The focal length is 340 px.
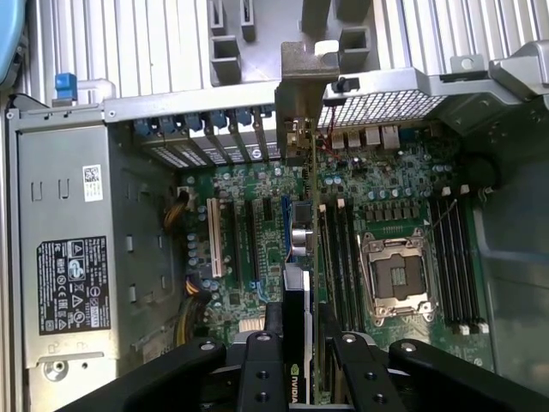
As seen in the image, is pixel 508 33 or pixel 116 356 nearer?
pixel 116 356

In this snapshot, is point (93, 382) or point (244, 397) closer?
point (244, 397)

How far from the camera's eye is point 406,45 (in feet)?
1.345

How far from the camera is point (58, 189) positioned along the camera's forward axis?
239 millimetres

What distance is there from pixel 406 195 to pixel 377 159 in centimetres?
5.1

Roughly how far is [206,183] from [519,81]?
0.297m

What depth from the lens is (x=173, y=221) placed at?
0.316m

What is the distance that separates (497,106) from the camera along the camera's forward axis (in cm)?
26.1

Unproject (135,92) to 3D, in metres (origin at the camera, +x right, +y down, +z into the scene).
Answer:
(-0.171, -0.143, 0.412)

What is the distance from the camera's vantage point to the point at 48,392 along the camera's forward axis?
9.02 inches

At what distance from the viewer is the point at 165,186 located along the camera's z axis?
0.348 metres

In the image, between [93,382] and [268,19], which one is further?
[268,19]

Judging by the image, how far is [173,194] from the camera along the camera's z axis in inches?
14.61

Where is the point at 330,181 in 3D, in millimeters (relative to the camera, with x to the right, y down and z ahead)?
(61, -31, 374)

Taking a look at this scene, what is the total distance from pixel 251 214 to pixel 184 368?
0.285 meters

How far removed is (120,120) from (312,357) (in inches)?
7.98

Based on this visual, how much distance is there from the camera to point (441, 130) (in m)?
0.361

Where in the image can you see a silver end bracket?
(296, 129)
